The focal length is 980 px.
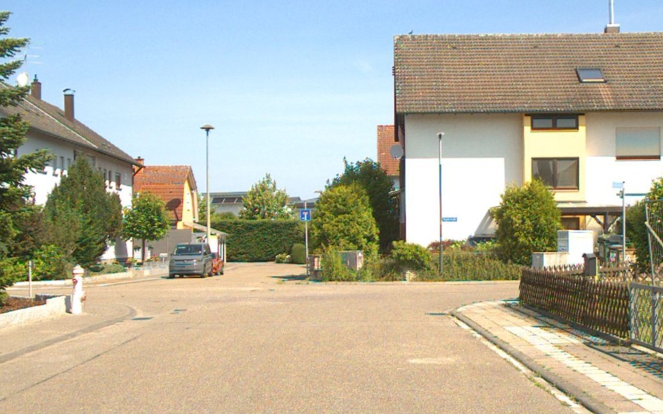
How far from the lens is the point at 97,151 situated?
56.8 m

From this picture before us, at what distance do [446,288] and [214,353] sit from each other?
1632 centimetres

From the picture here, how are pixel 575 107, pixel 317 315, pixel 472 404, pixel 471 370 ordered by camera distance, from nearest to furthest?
pixel 472 404
pixel 471 370
pixel 317 315
pixel 575 107

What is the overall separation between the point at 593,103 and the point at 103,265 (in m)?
24.9

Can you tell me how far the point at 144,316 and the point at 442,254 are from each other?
17.4 metres

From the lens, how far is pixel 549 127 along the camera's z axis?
41.9 m

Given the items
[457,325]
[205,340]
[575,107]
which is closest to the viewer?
[205,340]

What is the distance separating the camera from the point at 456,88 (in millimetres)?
43425

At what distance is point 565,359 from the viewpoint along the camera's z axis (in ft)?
39.4

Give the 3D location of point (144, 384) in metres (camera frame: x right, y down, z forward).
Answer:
(-1.95, 1.76, 10.27)

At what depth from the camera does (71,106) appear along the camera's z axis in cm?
6139

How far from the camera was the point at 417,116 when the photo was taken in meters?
43.0

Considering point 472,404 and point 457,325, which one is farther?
point 457,325

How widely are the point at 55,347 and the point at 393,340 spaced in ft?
16.2

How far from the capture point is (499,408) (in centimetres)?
865

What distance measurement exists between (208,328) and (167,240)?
57.1 m

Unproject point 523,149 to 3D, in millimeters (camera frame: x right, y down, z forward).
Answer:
(8411, -2401, 42368)

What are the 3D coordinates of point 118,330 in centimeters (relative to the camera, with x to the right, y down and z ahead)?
(-369, 204, 1712)

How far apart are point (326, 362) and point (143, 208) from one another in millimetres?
50209

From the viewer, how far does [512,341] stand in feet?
46.5

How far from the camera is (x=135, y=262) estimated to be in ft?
201

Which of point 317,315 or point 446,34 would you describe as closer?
point 317,315

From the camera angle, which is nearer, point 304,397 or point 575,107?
point 304,397
